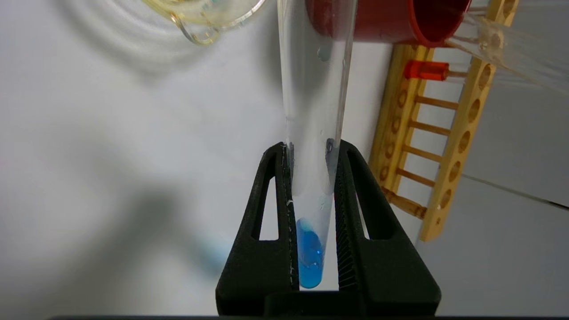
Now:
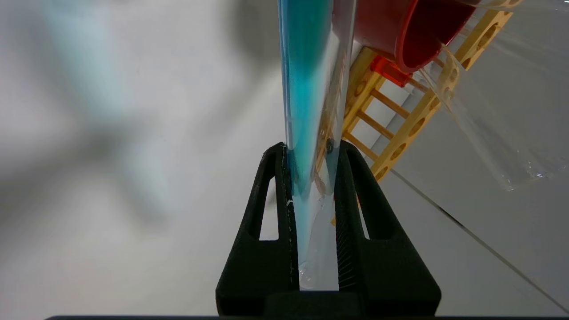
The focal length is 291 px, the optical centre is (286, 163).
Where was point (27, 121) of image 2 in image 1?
[130, 175]
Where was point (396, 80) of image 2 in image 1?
[434, 74]
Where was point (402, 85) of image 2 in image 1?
[442, 78]
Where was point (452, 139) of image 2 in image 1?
[529, 124]
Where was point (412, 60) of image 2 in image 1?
[434, 35]
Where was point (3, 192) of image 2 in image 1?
[119, 242]
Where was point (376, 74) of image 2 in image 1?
[414, 80]
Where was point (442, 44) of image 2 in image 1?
[459, 13]
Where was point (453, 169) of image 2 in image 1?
[545, 155]
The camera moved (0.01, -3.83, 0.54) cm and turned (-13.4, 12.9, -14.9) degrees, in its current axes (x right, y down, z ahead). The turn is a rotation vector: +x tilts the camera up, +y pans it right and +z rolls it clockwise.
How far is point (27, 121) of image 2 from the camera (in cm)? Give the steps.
In image 1: (130, 175)
Lens distortion: small
Corrected for the turn = (130, 175) rotated by (13.4, -12.9, 14.9) degrees = (37, 43)
Disparity in y = 43 - 121 = -78 px
Pixels from centre = 43 - 163 = -120 px
Depth = (focal length * move down - pixels from centre * move ahead) / disparity = (291 * (-3.83) - (-120) * 0.54) / (-78) = (-1114.53 - (-64.8)) / (-78) = -1049.73 / (-78) = 13.5 cm
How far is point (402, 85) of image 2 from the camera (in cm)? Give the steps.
In image 1: (442, 78)
Lens distortion: small
Corrected for the turn = (442, 78) rotated by (13.4, -12.9, 14.9) degrees = (399, 47)
Disparity in y = 47 - 85 = -38 px
Pixels from centre = 47 - 163 = -116 px
Depth = (focal length * move down - pixels from centre * move ahead) / disparity = (291 * (-3.83) - (-116) * 0.54) / (-38) = (-1114.53 - (-62.64)) / (-38) = -1051.89 / (-38) = 27.7 cm
